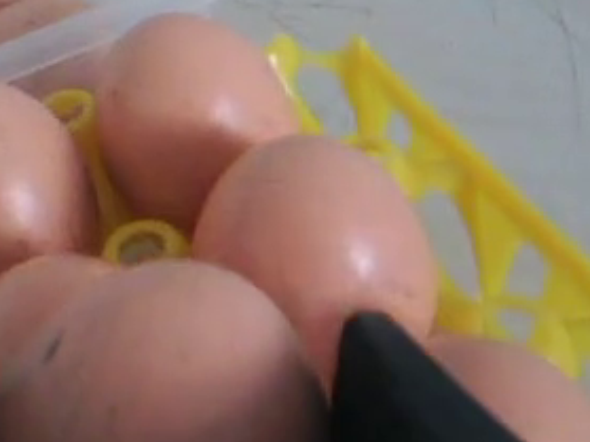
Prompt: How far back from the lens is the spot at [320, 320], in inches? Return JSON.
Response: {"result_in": 6.8}

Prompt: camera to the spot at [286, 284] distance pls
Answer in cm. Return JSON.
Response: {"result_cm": 17.3}

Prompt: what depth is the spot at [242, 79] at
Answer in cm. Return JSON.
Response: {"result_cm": 21.3}

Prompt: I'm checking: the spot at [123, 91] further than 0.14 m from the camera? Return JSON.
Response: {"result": true}

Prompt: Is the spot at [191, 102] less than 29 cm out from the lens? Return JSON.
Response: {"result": true}

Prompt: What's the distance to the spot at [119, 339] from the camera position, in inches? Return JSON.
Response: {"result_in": 4.1}

